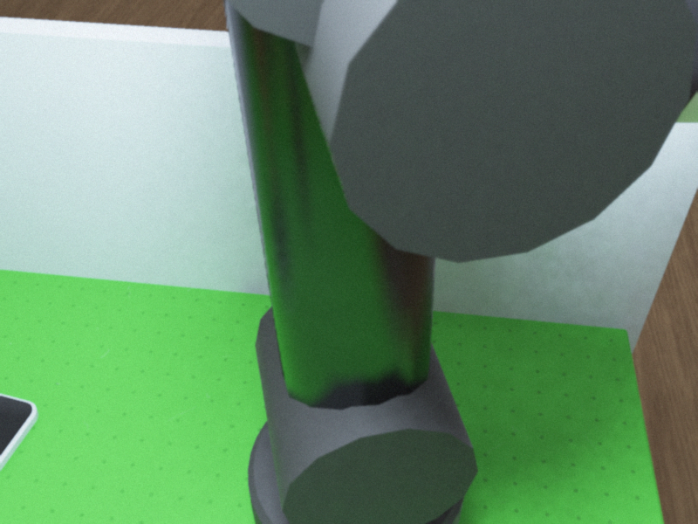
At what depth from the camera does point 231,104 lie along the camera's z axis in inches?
19.57

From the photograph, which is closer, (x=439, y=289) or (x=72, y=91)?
(x=72, y=91)

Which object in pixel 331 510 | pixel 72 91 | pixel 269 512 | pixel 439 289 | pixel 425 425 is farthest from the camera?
pixel 439 289

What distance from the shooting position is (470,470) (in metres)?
0.39

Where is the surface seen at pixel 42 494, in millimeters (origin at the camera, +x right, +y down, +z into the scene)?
(-195, 148, 481)

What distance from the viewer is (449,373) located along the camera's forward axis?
555mm

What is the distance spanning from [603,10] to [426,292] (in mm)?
168

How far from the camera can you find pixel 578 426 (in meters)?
0.52

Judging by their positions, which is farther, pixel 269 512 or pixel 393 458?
pixel 269 512

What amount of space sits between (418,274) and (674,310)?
170.7cm

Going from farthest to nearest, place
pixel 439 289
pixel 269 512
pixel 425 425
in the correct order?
1. pixel 439 289
2. pixel 269 512
3. pixel 425 425

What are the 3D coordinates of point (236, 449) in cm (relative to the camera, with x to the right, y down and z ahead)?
(-7.5, 12.5, 50.7)

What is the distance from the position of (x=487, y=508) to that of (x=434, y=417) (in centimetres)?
14.6

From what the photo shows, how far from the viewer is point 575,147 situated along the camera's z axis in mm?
213

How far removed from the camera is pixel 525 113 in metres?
0.20

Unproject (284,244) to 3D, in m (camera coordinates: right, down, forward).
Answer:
(-0.025, -0.007, 0.300)

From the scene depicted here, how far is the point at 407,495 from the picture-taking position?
0.39m

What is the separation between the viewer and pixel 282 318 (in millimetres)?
340

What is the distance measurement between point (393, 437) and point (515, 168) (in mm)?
177

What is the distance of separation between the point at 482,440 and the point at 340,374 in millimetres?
207

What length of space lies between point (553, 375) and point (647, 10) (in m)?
0.40

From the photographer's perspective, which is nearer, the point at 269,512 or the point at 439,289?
the point at 269,512

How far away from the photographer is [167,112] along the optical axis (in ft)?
1.67
